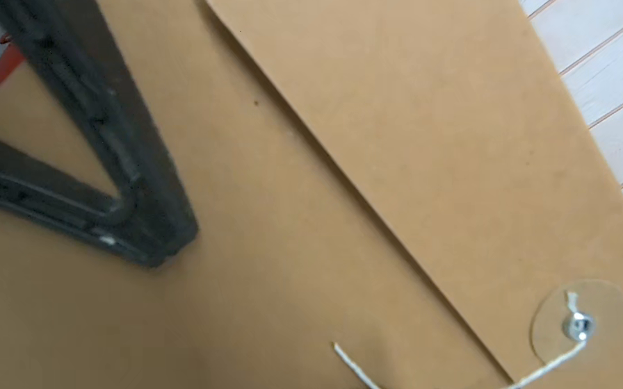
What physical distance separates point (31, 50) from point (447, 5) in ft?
0.24

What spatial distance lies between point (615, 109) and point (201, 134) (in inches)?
23.54

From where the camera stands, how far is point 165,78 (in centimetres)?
9.0

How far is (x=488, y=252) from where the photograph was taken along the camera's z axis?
4.01 inches

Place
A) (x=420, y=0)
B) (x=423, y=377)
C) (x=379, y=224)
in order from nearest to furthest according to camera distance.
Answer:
(x=420, y=0)
(x=379, y=224)
(x=423, y=377)

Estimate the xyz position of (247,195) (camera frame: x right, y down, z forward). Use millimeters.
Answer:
(-13, 0, 98)

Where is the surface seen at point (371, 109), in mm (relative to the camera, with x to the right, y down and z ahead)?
(12, -16, 88)

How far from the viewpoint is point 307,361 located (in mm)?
117

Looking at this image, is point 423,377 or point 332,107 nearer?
point 332,107

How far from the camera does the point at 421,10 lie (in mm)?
81

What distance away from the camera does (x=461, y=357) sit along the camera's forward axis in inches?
4.68

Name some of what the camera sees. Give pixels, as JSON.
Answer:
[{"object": "string", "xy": [522, 383]}]

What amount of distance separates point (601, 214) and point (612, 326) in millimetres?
33

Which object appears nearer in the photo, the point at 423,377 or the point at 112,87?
the point at 112,87

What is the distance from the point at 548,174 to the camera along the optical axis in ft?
0.31

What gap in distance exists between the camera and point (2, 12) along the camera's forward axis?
2.98 inches

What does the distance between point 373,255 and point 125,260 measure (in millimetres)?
51

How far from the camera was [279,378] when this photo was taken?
0.393ft
